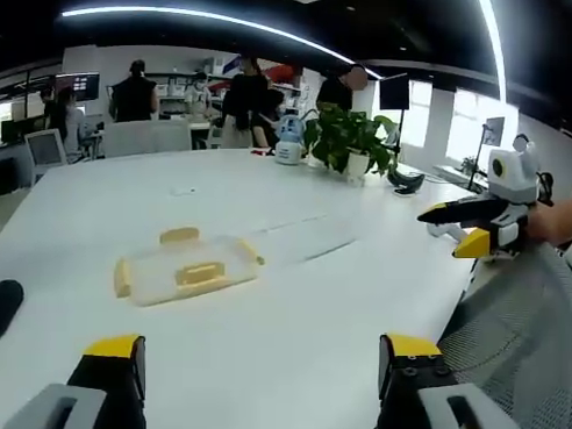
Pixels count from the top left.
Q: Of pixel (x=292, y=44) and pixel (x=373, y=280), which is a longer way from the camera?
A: Pixel (x=292, y=44).
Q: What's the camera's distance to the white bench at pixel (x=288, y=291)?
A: 30.1 cm.
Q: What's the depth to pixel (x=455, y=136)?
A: 451.6 cm.
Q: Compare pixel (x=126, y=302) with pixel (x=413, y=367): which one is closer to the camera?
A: Pixel (x=413, y=367).
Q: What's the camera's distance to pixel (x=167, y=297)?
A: 25.2 cm.
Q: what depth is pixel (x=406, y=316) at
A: 27.4 cm.
